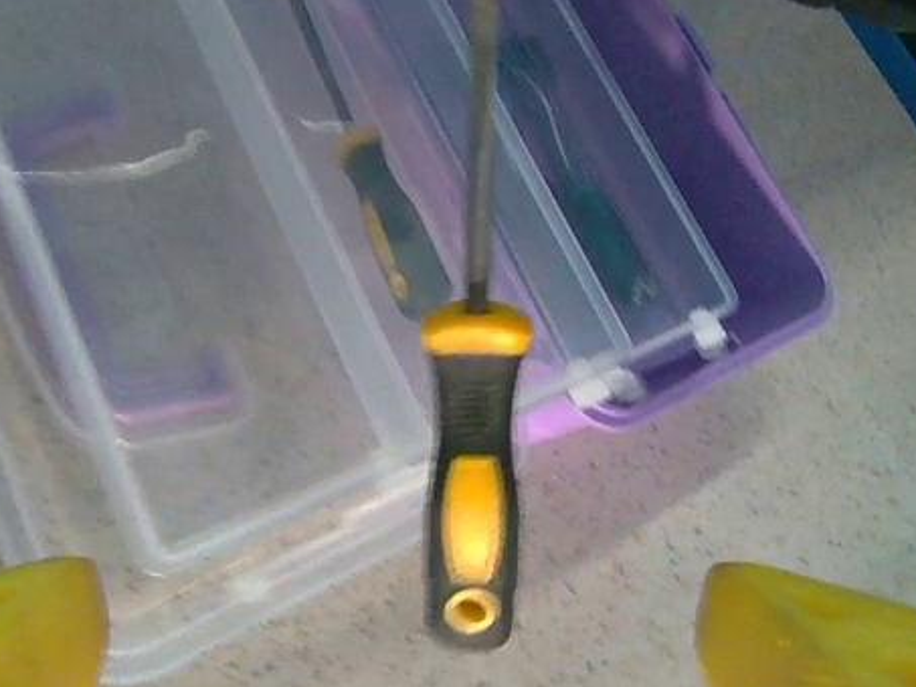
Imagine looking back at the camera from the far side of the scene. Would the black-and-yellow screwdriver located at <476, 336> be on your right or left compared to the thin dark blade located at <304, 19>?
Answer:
left
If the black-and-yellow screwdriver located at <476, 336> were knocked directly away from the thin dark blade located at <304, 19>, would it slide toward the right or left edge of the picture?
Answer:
right
